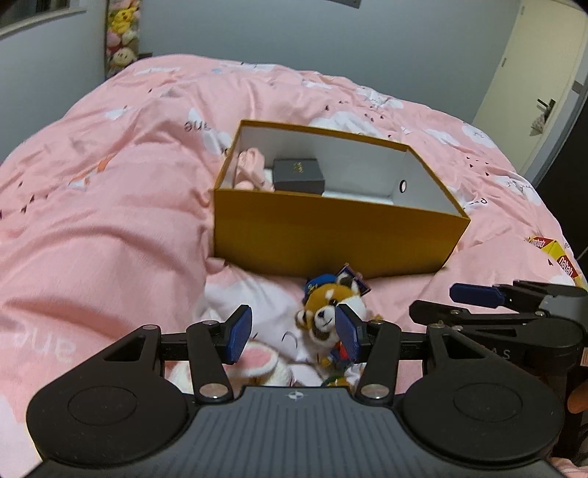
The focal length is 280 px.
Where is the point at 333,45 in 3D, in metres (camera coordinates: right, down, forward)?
(0.288, -1.516, 1.652)

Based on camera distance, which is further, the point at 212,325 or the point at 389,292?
the point at 389,292

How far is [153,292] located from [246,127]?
0.997ft

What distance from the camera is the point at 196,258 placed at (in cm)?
25.4

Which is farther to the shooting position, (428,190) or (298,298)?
(428,190)

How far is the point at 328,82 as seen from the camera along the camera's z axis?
0.92 meters

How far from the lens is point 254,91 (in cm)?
54.4

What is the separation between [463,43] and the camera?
1.53 m

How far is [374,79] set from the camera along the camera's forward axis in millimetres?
1869

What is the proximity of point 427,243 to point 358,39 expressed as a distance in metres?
2.07

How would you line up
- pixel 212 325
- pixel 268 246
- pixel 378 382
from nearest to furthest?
1. pixel 378 382
2. pixel 212 325
3. pixel 268 246

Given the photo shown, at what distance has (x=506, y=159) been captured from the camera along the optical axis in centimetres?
83.8

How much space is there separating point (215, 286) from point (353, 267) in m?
0.16

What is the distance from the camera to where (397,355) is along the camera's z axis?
7.7 cm

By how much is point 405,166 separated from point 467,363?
44.8cm

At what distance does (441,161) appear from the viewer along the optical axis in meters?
0.67

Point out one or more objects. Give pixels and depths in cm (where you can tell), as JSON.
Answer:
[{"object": "bed", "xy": [110, 221], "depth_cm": 19.8}, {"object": "orange box", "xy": [331, 239], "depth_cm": 29.0}, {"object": "plush red panda", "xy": [333, 307]}]

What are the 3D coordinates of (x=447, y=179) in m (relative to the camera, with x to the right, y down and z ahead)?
(0.355, -0.154, 0.554)
